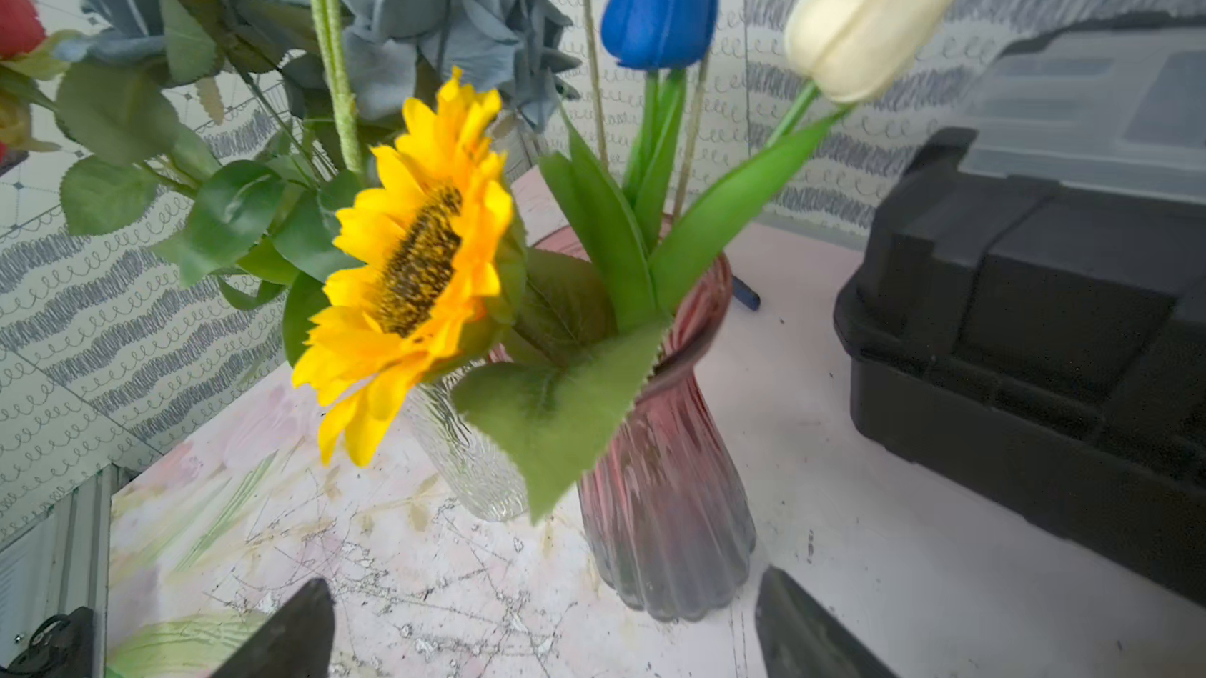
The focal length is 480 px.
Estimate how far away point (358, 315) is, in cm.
13.5
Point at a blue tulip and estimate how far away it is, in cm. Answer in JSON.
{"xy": [661, 8], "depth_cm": 15.3}
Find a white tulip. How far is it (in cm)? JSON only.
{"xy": [861, 23], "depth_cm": 12.7}
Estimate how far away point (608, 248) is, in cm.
18.3
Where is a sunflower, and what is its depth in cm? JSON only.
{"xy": [427, 201], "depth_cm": 14.0}
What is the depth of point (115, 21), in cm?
18.3
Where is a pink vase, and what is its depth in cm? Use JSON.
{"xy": [661, 496], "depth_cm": 21.7}
